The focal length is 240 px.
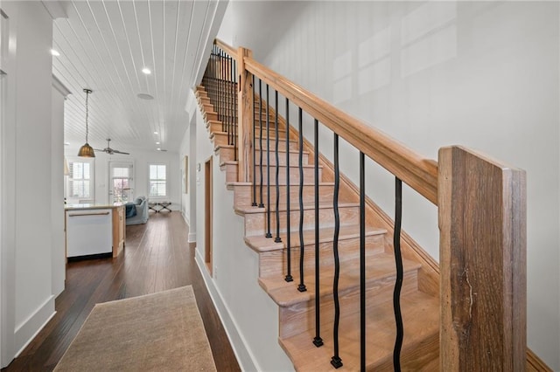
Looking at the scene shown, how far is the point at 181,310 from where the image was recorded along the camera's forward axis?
7.38 feet

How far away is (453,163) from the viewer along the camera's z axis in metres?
0.50

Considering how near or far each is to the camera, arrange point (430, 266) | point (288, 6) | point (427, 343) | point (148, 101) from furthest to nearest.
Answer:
1. point (148, 101)
2. point (288, 6)
3. point (430, 266)
4. point (427, 343)

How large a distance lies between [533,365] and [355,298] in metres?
0.83

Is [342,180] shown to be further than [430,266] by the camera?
Yes

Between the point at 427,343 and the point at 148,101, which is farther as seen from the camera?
the point at 148,101

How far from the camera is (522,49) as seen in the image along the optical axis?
44.2 inches

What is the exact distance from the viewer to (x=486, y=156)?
0.48 meters

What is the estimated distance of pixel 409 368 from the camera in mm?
1045

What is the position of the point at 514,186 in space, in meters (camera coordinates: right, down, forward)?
(0.44, 0.00, 0.45)

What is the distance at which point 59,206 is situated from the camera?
8.25ft

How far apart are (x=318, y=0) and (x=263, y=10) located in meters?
1.15

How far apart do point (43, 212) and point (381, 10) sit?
3070 millimetres

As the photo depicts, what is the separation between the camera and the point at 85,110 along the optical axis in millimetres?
4922

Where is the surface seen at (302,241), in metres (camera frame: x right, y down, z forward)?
(0.10, 0.26, 1.11)

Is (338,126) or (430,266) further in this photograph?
(430,266)

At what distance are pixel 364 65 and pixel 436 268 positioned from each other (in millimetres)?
1558

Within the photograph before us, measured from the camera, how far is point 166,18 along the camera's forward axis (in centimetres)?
218

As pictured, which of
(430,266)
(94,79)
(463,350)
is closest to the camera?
(463,350)

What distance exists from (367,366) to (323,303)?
1.02 ft

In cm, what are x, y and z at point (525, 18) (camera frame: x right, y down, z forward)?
(114, -78, 111)

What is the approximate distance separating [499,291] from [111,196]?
39.6 ft

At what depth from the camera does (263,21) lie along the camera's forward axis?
332 centimetres
